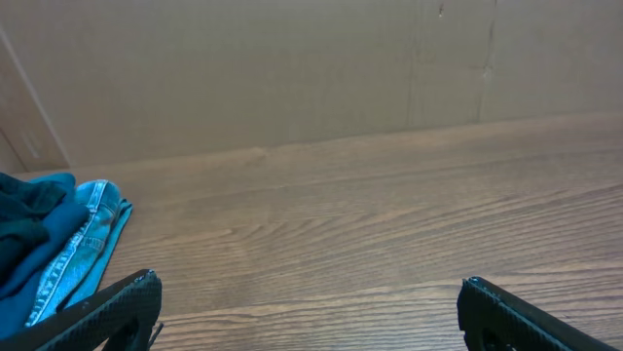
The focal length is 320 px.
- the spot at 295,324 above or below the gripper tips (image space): Below
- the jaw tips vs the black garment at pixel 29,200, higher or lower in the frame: Lower
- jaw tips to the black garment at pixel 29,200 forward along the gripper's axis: 8 inches
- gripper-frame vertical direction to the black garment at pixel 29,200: Down
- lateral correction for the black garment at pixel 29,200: Left 11 inches
